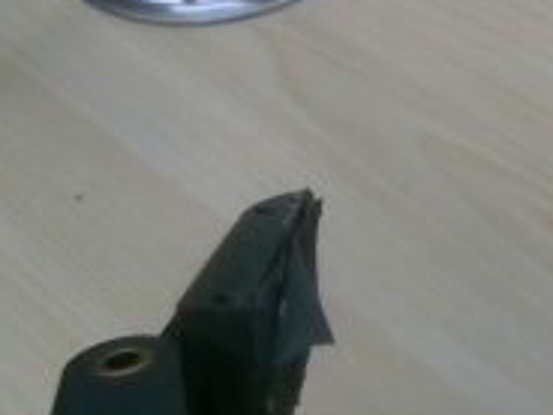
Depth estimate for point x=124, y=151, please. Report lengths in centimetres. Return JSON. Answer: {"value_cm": 24.4}
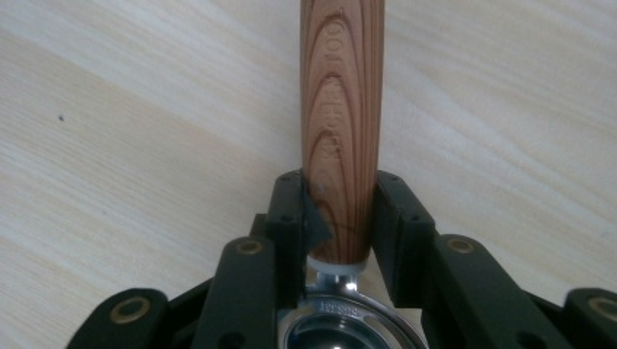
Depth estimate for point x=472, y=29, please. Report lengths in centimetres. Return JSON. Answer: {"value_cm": 13.0}
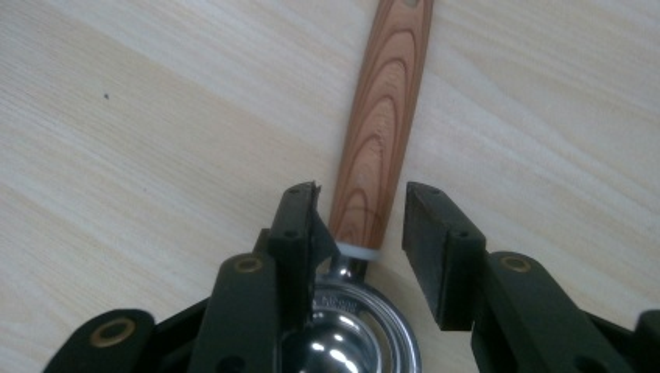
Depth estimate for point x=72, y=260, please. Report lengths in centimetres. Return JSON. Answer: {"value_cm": 15.4}
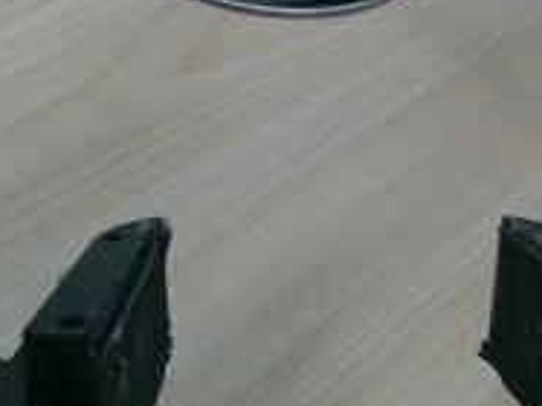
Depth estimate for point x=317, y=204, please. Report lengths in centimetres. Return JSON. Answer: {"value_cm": 18.6}
